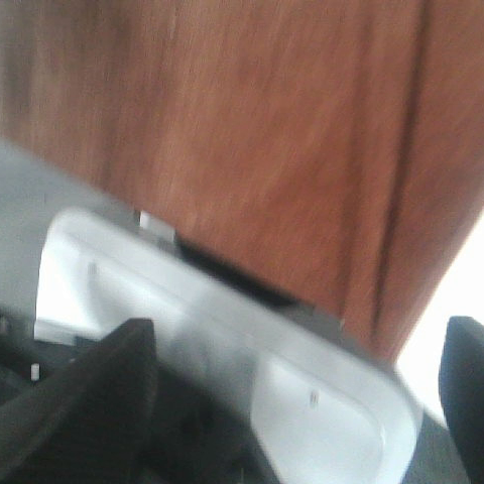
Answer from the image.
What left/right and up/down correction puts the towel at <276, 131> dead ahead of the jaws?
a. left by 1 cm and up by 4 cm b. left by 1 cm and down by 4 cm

a

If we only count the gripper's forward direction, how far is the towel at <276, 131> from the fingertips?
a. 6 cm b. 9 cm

b

